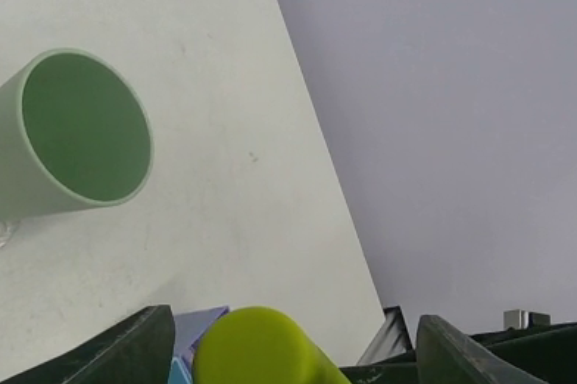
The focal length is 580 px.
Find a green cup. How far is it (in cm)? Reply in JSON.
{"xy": [58, 143], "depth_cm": 37.8}
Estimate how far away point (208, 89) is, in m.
0.619
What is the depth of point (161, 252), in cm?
52.6
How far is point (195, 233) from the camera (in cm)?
56.6
